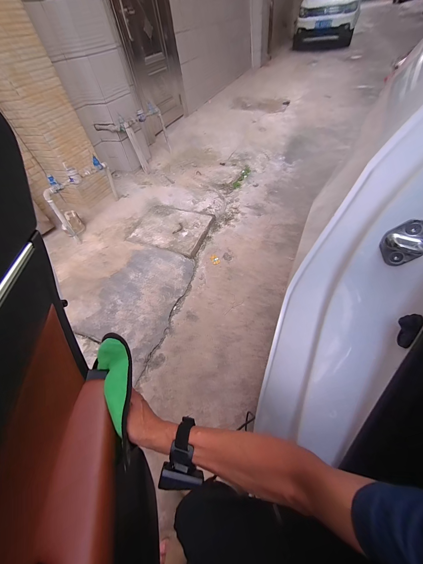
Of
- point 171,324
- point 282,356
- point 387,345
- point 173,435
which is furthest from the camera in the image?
point 171,324

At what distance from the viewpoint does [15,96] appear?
1233 mm

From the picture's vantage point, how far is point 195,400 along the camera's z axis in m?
0.94

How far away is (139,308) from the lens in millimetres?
1193

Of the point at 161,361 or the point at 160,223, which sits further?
the point at 160,223

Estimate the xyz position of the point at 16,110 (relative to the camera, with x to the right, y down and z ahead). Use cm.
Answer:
(-115.3, -101.3, 128.6)

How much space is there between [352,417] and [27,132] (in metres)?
2.05

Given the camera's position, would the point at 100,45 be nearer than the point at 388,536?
No

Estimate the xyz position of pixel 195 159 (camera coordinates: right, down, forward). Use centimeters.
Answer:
(-16.8, -132.4, 235.7)

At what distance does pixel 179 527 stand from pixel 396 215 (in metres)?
0.67

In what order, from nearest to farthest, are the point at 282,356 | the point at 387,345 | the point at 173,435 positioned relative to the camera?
the point at 387,345 < the point at 173,435 < the point at 282,356

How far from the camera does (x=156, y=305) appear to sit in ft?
3.98

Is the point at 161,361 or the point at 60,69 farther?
the point at 60,69

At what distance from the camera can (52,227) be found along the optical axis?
158.3 centimetres

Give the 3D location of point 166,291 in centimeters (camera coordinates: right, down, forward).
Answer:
(-26.2, 5.8, 127.5)

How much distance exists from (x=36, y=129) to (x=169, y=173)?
3.509 feet

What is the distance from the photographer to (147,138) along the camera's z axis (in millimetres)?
2393

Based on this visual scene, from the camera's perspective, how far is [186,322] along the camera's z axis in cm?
119.0

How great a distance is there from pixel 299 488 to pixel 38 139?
2.03 metres

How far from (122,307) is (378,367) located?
1.15 metres

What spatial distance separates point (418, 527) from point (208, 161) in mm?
2623

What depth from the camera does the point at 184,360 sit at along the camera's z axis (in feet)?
3.47

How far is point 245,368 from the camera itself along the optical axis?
101.0 cm
